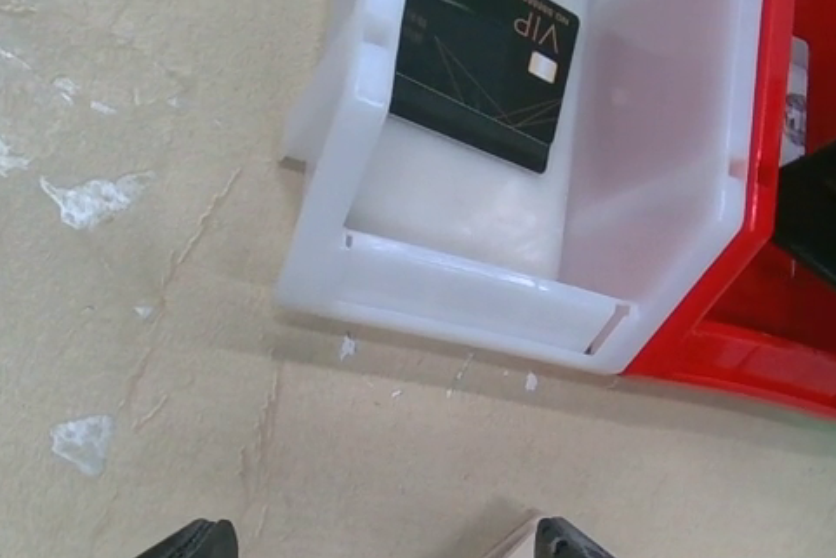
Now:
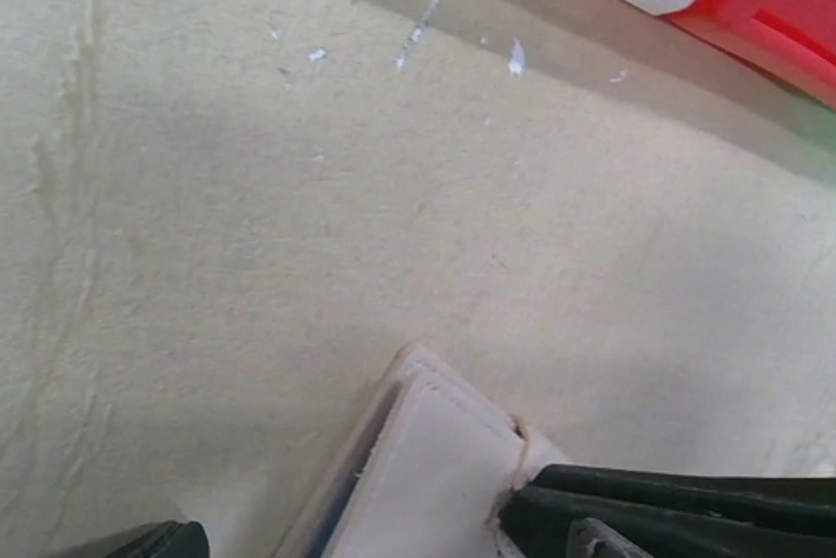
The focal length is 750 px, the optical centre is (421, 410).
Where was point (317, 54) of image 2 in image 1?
[397, 392]
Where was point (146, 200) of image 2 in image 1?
[296, 477]
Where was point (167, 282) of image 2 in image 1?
[305, 522]
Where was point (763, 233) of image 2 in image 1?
[771, 483]
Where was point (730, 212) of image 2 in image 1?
[732, 469]
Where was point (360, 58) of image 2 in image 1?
[423, 392]
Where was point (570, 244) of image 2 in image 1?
[585, 496]
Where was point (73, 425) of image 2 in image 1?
out of view
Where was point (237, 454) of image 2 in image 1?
out of view
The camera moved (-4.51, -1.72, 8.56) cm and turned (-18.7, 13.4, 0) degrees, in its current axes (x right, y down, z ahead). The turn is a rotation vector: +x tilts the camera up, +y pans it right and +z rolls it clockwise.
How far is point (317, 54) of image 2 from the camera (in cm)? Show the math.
Same point in image 1: (397, 392)
Lens distortion: small
Corrected for the turn = (397, 392) rotated by (18.7, -13.4, 0) degrees = (207, 129)
Parallax in x = 207 − 317 = -110 px
Pixels from centre = 207 − 421 = -214 px
Depth = (focal length × move right − pixels from centre × move ahead) ÷ parallax = (750 × (-4.51) − (-214) × 8.56) ÷ (-110) = (-3382.5 − (-1831.84)) ÷ (-110) = -1550.66 ÷ (-110) = 14.1 cm
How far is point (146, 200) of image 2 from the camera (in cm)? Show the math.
Same point in image 1: (296, 477)
Lens distortion: small
Corrected for the turn = (296, 477) rotated by (18.7, -13.4, 0) degrees = (97, 223)
Parallax in x = 97 − 146 = -49 px
Pixels from centre = 97 − 421 = -324 px
Depth = (focal length × move right − pixels from centre × move ahead) ÷ parallax = (750 × (-4.51) − (-324) × 8.56) ÷ (-49) = (-3382.5 − (-2773.44)) ÷ (-49) = -609.06 ÷ (-49) = 12.4 cm
